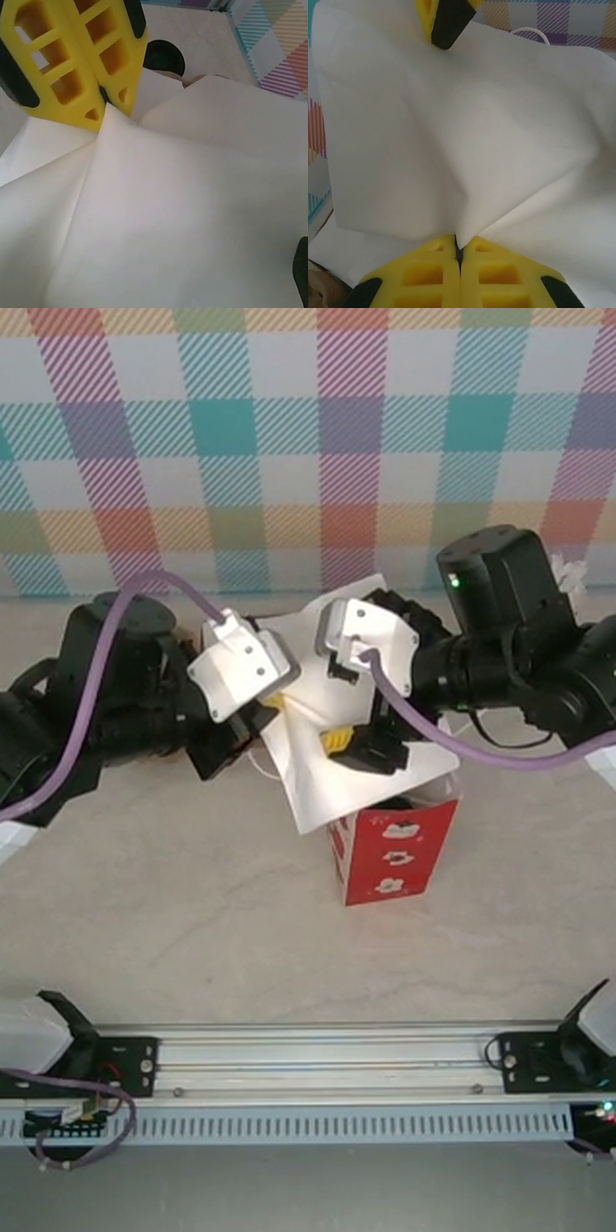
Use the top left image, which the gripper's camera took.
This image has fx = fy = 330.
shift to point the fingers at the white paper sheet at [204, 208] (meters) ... right 0.023 / up 0.000
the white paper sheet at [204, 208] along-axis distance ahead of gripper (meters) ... 0.022
